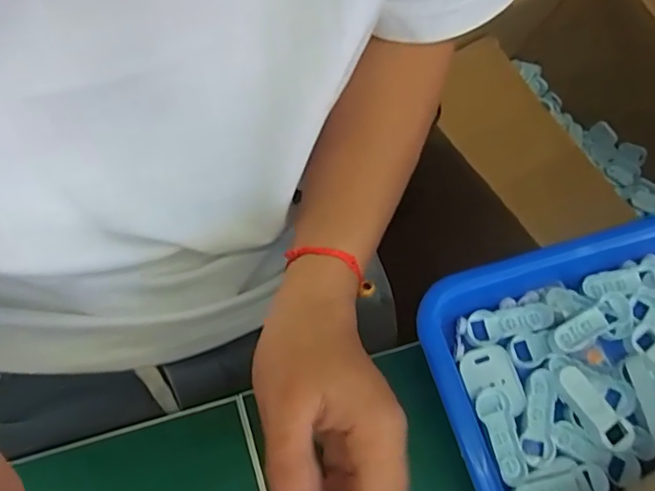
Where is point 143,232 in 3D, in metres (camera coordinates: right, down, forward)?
(-0.091, -0.004, 0.273)

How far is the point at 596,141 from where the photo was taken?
803 millimetres

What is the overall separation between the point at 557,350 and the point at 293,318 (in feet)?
0.483

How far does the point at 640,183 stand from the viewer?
2.550ft

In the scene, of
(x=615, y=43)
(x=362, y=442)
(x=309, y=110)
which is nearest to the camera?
(x=362, y=442)

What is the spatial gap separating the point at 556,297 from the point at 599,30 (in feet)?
1.908

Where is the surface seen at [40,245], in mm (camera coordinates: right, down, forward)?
(-133, 2, 255)

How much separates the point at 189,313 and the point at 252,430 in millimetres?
101

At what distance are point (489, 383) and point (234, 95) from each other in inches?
7.63

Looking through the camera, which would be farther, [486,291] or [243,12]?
[486,291]

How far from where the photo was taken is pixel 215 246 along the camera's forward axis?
0.988 ft

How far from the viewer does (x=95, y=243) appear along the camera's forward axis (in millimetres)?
267

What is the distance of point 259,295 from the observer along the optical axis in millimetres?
348

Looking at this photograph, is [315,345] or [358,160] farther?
[358,160]

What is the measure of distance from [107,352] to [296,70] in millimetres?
211

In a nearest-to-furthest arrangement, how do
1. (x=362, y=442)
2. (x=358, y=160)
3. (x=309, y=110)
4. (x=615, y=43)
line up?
1. (x=362, y=442)
2. (x=309, y=110)
3. (x=358, y=160)
4. (x=615, y=43)

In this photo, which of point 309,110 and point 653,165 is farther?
point 653,165

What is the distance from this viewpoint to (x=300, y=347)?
0.227m

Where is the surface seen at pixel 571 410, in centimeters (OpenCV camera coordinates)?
(13.1, 8.9, 27.1)

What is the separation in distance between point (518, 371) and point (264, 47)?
20.5 centimetres

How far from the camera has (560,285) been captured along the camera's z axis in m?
0.299

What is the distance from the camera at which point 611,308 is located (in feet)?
0.962

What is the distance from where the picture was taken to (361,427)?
212 millimetres
